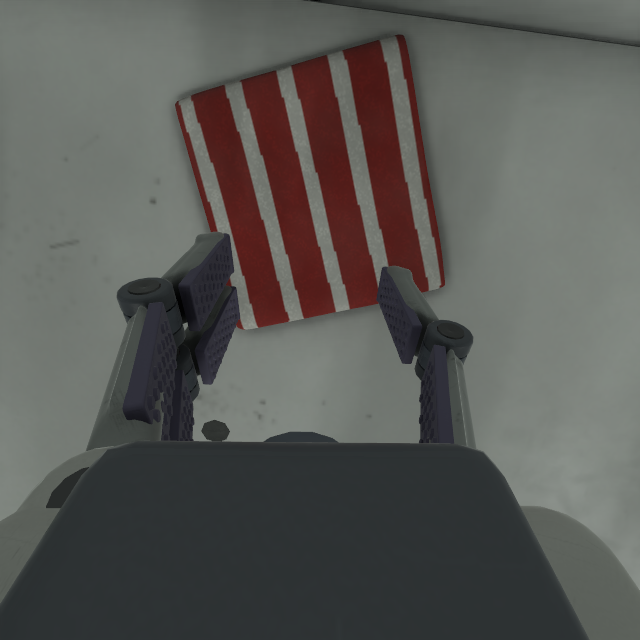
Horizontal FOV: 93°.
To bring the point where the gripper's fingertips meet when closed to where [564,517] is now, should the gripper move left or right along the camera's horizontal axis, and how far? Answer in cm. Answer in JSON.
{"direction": "right", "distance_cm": 3.8}

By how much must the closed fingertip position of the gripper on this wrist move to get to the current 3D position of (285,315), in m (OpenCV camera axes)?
(-0.019, 0.007, 0.080)

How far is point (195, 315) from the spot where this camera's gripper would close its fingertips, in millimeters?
50

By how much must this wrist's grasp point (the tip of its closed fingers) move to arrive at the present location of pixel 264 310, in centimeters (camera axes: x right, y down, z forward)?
(-3.3, 0.3, 7.9)

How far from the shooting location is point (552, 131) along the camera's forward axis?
0.657 feet

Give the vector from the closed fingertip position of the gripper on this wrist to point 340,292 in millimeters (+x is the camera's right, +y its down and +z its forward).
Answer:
(20, -9, 77)

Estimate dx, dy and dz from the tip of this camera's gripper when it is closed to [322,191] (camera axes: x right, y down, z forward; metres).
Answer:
(0.007, -0.077, 0.072)

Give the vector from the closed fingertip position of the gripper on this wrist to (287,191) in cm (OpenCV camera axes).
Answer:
(-1.7, -7.8, 7.3)

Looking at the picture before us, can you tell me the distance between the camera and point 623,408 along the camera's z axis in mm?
230

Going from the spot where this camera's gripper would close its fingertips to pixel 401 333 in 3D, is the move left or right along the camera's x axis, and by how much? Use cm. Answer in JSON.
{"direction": "right", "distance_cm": 3.6}

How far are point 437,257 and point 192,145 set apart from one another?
0.589ft

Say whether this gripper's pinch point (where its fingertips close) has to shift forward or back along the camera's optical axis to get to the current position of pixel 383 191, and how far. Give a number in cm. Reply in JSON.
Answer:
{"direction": "forward", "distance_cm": 7.0}

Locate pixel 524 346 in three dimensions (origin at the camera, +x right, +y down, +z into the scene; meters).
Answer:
(0.153, 0.020, 0.225)

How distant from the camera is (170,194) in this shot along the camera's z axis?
0.215 meters

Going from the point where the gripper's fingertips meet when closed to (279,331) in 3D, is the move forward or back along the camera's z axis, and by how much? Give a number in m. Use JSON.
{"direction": "forward", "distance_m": 0.097}

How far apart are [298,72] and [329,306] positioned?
0.491 feet

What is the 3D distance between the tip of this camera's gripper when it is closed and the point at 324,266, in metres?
0.082

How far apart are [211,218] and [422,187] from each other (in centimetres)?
14.3

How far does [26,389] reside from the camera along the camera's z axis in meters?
0.244

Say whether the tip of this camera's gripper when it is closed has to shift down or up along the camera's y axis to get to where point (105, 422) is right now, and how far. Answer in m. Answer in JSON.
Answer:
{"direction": "down", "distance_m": 0.029}
